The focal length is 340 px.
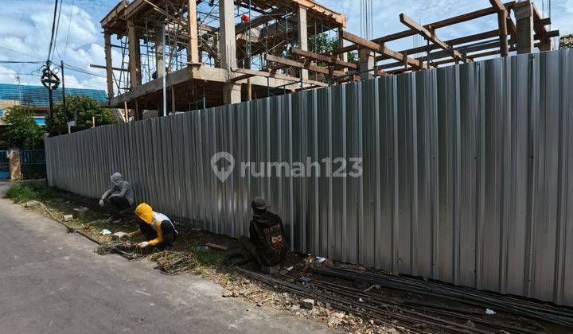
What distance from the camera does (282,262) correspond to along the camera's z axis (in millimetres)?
4625

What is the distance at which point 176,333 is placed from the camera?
3211 millimetres

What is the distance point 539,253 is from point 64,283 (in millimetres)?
5498

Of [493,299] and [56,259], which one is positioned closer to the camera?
[493,299]

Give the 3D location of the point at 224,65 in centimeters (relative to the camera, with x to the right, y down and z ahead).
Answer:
(-212, -349, 1159)

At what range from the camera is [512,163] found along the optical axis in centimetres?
303

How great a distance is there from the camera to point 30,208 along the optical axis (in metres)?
10.8

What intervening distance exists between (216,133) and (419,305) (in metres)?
4.15

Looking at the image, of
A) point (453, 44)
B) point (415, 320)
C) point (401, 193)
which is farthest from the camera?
point (453, 44)

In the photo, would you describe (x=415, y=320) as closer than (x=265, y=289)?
Yes

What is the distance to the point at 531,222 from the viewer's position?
9.78ft

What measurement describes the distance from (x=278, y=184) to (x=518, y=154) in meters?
2.94

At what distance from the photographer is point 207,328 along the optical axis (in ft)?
10.8

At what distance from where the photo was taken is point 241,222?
5.58 metres

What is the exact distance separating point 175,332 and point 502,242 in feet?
10.5

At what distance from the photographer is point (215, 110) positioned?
5.88m

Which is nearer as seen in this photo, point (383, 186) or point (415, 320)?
point (415, 320)

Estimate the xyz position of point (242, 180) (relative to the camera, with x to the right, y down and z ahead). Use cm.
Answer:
(-72, 23, 551)

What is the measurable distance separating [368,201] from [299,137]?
1.29 metres

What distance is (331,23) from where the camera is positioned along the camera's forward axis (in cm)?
1549

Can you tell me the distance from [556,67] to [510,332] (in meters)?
2.24

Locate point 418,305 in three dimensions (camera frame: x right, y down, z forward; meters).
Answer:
(1.30, 1.37, 3.31)

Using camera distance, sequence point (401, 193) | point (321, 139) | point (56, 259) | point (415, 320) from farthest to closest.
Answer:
1. point (56, 259)
2. point (321, 139)
3. point (401, 193)
4. point (415, 320)
